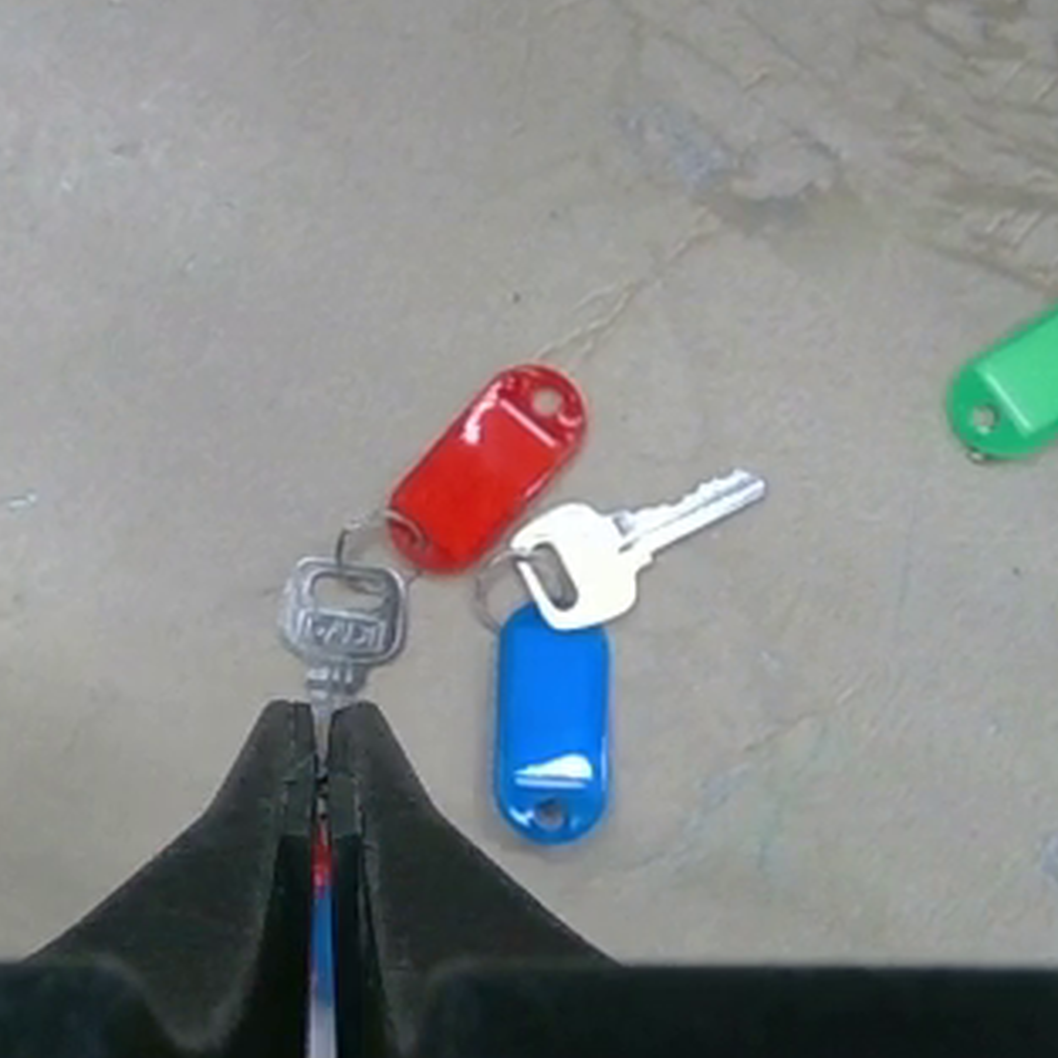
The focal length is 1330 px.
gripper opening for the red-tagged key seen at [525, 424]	2.1 cm
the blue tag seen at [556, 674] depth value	26.2 cm
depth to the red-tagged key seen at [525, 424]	26.9 cm
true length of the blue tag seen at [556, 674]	4.2 cm
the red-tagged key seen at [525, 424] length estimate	4.8 cm
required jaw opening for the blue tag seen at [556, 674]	2.2 cm
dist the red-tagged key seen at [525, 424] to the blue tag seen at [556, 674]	5.1 cm
